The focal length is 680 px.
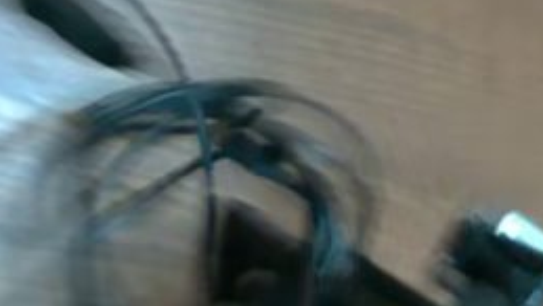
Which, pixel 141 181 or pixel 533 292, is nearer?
pixel 533 292

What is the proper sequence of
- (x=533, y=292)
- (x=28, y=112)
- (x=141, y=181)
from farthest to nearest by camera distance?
(x=141, y=181), (x=28, y=112), (x=533, y=292)

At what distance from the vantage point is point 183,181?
42.9 cm

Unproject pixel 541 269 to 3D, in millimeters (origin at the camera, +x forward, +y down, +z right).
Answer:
(258, 46, 107)

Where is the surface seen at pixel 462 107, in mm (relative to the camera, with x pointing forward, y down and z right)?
(539, -35, 153)

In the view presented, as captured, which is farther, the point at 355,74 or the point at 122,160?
the point at 355,74

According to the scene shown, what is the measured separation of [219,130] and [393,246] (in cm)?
16.5

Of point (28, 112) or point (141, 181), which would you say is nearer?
point (28, 112)

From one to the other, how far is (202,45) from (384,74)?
0.469 ft

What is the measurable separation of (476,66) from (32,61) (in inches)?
13.24

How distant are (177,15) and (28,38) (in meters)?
0.087

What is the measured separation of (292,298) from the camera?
24.2cm

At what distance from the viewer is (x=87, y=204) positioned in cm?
40.1

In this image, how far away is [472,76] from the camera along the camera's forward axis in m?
0.545

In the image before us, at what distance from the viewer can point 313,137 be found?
1.553ft

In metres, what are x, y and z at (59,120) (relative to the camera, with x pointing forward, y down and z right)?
(0.395, -0.017, -0.117)

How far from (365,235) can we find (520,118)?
0.187 metres

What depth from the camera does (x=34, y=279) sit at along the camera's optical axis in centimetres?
38.7

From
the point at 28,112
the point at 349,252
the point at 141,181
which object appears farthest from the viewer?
the point at 349,252

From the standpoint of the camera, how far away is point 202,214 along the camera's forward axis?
43.5 cm

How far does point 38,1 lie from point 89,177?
0.099 m

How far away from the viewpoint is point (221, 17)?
1.446ft

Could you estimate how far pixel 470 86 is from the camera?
54.4 centimetres
